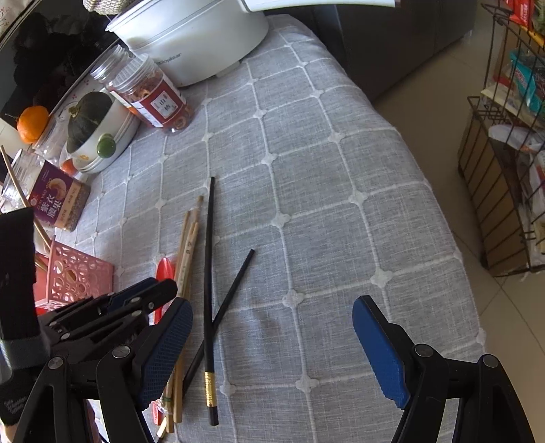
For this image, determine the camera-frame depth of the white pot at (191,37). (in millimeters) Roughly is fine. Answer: 254 millimetres
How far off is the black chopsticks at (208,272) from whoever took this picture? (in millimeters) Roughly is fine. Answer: 225 millimetres
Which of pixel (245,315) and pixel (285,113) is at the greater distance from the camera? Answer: Pixel (285,113)
